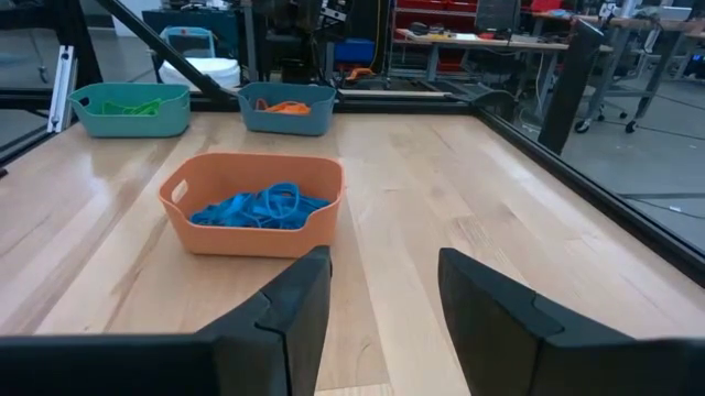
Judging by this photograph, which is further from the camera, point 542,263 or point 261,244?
point 542,263

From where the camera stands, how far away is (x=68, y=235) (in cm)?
33.1

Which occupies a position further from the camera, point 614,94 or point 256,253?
point 614,94

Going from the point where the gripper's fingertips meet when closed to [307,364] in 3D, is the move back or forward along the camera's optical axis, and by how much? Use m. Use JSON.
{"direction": "back", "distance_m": 0.036}

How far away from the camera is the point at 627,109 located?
3560mm

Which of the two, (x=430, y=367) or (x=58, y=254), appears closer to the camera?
(x=430, y=367)

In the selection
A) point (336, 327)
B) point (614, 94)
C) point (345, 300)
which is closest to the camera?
point (336, 327)

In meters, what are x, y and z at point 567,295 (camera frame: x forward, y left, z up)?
(0.298, -0.180, -0.080)

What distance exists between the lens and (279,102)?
63.8 centimetres

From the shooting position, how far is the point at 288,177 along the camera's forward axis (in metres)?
0.373

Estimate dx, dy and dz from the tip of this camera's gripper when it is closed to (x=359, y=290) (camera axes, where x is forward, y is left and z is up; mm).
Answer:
(181, 5, -56)

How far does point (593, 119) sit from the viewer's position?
3417 millimetres

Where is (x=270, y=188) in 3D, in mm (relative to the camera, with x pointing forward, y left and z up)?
(345, 80, 11)

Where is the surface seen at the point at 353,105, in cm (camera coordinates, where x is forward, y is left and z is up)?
(70.3, 0.0, 18.6)

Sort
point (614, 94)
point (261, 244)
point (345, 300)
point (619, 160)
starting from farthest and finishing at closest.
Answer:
1. point (614, 94)
2. point (619, 160)
3. point (261, 244)
4. point (345, 300)

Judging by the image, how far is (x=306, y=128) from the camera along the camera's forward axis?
0.571m

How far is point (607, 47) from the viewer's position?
2.899m

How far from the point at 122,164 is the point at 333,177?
0.297 meters

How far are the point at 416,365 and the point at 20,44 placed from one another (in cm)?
460.1

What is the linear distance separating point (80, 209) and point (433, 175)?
0.411m

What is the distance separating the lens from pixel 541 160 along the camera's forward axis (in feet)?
1.742

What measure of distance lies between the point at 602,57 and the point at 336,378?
12.112 feet

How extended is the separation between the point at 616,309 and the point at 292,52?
1.888 feet

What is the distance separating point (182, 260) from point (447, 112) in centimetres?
59.0

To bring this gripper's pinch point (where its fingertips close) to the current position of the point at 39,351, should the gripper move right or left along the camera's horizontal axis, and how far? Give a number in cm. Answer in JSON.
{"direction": "left", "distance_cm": 4.1}

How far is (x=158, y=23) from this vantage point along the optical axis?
229.3 centimetres

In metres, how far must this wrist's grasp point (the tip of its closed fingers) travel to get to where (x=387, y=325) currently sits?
0.170
